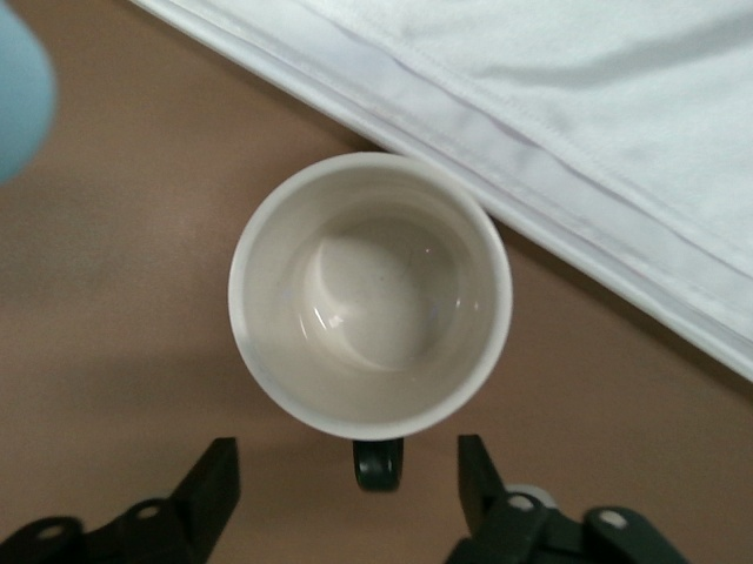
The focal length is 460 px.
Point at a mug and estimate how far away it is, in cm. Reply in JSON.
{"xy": [370, 288], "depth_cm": 21.8}
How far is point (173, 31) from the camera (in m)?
0.225
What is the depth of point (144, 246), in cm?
23.8
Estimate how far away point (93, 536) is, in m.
0.107
